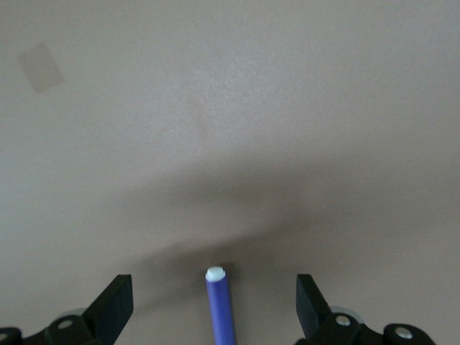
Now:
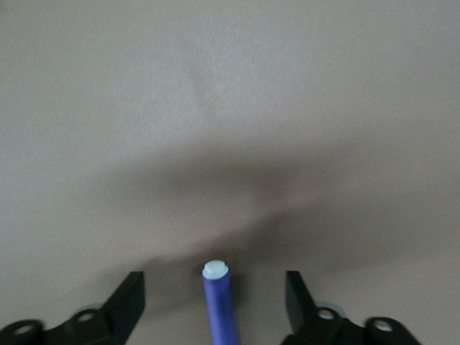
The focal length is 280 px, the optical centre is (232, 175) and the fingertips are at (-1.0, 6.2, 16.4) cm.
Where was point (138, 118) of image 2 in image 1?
[146, 146]
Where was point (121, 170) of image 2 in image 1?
[133, 189]
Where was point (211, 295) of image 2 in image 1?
[212, 295]
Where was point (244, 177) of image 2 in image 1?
[240, 193]
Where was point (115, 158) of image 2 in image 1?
[128, 179]
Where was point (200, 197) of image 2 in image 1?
[202, 210]
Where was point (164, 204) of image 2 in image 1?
[169, 216]
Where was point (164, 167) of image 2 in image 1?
[170, 186]
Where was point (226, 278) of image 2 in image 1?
[225, 280]
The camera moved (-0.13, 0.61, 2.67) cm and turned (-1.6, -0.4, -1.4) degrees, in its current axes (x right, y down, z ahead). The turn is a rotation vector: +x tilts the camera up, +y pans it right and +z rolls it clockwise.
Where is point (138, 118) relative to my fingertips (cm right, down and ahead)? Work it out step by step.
In image 1: (146, 146)
Lens distortion: small
With the camera's turn undone = (146, 146) rotated by (1.6, 0.4, 1.4) degrees = (149, 136)
Shift in y = 136 - 118 = 18 px
Pixels from centre = 136 - 175 = -39 px
Depth = (focal length × move down - pixels from centre × move ahead) / shift = (280 × 0.61 - (-39) × 2.67) / 18 = (170.8 - (-104.13)) / 18 = 274.93 / 18 = 15.3 cm
Right of the camera = (x - centre x) × depth / focal length = (138 - 232) × 15.3 / 280 = -5.1 cm
Down from the camera = (y - centre y) × depth / focal length = (118 - 175) × 15.3 / 280 = -3.1 cm
From the fingertips = (right, down, depth) - fingertips = (-5.1, -3.1, 15.3) - (-1.0, 6.2, 16.4) = (-4.1, -9.3, -1.1) cm
Between the fingers? no
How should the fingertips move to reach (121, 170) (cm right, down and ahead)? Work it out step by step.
In image 1: (133, 189)
Lens distortion: small
With the camera's turn undone = (133, 189) rotated by (1.6, 0.4, 1.4) degrees = (135, 179)
Shift in x = 135 - 121 = 14 px
Pixels from centre = 135 - 232 = -97 px
Depth = (focal length × move right - pixels from centre × move ahead) / shift = (280 × (-0.13) - (-97) × 2.67) / 14 = (-36.4 - (-258.99)) / 14 = 222.59 / 14 = 15.9 cm
Right of the camera = (x - centre x) × depth / focal length = (121 - 232) × 15.9 / 280 = -6.3 cm
Down from the camera = (y - centre y) × depth / focal length = (170 - 175) × 15.9 / 280 = -0.3 cm
From the fingertips = (right, down, depth) - fingertips = (-6.3, -0.3, 15.9) - (-1.0, 6.2, 16.4) = (-5.3, -6.5, -0.5) cm
Between the fingers? no
